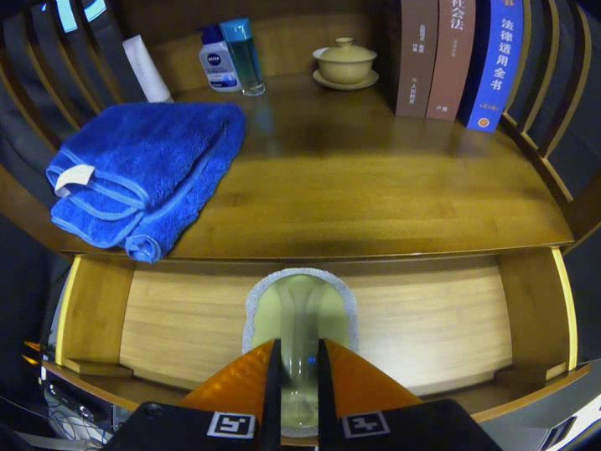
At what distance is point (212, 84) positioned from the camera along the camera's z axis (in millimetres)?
357

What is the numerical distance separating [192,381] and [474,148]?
0.43 metres

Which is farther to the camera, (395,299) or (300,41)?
(300,41)

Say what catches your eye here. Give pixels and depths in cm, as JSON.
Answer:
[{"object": "open drawer", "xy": [429, 323], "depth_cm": 25.7}, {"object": "folded blue towel", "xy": [148, 173], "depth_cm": 18.8}, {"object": "countertop", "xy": [362, 181], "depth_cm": 23.0}]

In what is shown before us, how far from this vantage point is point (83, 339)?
20.7 cm

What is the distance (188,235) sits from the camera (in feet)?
0.71

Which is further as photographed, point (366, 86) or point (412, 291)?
point (366, 86)

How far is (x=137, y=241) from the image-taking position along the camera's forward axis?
0.601 feet

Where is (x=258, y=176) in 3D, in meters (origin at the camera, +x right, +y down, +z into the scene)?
(-0.039, -0.052, 0.249)

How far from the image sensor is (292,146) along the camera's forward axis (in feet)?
0.88

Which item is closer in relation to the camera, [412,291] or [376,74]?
[412,291]

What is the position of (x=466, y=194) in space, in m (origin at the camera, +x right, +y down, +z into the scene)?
(0.145, -0.032, 0.209)

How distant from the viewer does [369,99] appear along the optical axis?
30.8cm

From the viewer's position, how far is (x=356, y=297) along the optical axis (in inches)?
11.23

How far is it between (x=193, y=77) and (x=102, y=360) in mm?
499

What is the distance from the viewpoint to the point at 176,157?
204 mm

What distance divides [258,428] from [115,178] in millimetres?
225

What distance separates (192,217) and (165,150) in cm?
7.0
